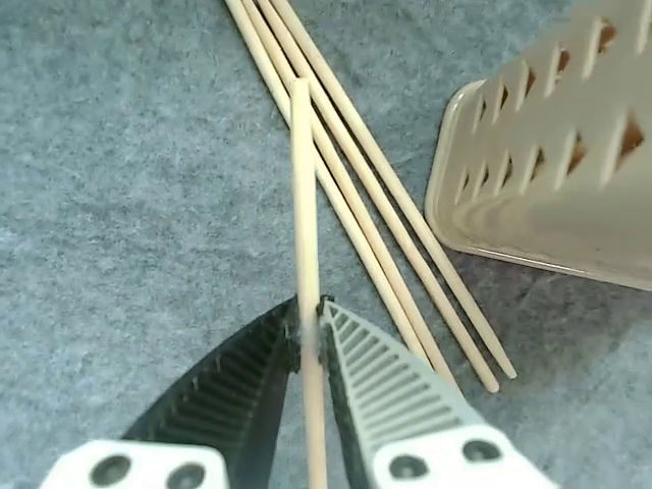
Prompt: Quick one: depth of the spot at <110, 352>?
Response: 0.185 meters

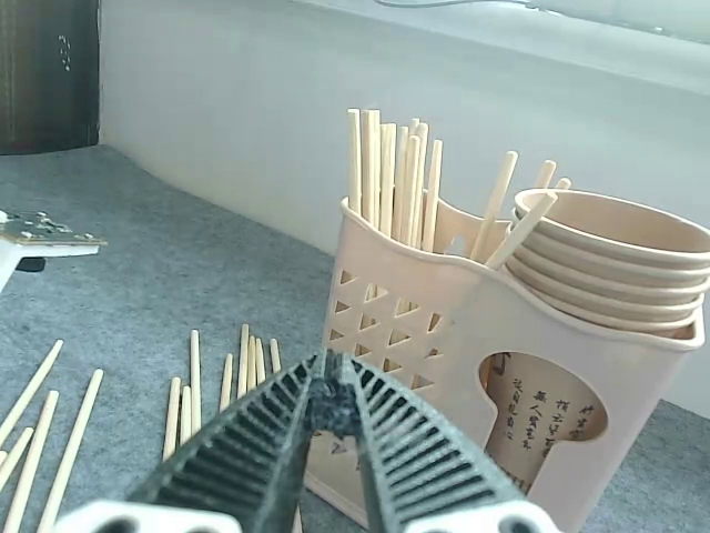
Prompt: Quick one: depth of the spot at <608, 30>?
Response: 0.367 meters

